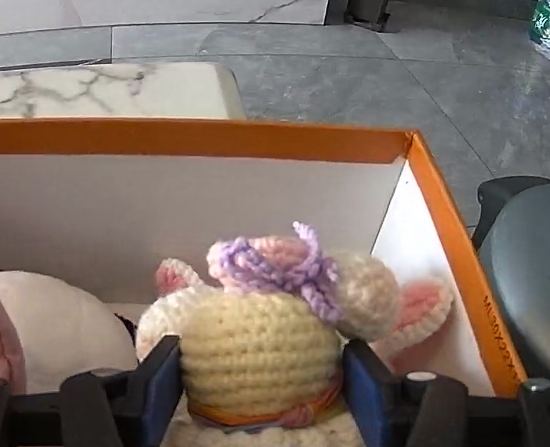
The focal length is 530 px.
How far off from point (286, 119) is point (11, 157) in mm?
987

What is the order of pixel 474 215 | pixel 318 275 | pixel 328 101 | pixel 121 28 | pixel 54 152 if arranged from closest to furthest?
pixel 318 275, pixel 54 152, pixel 474 215, pixel 328 101, pixel 121 28

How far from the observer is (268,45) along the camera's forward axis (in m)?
1.379

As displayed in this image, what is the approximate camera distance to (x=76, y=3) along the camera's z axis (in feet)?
4.190

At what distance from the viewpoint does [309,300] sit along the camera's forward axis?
0.126 metres

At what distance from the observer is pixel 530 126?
1.300 metres

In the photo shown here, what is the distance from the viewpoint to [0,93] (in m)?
0.384

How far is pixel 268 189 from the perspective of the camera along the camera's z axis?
0.705ft

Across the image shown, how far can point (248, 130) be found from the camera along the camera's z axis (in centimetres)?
19.5

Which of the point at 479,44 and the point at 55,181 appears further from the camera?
the point at 479,44

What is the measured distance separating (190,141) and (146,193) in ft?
0.097

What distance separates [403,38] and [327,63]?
1.160 feet

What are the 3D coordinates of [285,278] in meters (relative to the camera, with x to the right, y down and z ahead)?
(0.002, 0.013, 0.127)

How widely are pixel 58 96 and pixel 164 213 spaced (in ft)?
0.766

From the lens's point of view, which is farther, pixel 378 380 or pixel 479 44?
pixel 479 44

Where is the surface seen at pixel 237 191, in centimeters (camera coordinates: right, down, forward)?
(-1.5, -1.3, 21.2)

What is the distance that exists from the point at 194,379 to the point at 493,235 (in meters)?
0.302

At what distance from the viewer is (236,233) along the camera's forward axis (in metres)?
0.229

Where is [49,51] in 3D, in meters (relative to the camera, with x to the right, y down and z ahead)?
(-0.576, -0.443, 1.239)

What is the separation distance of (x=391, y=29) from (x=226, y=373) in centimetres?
163.0

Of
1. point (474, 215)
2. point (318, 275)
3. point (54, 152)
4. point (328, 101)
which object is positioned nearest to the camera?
point (318, 275)

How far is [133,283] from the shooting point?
0.242 meters

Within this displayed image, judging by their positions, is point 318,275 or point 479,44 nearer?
point 318,275
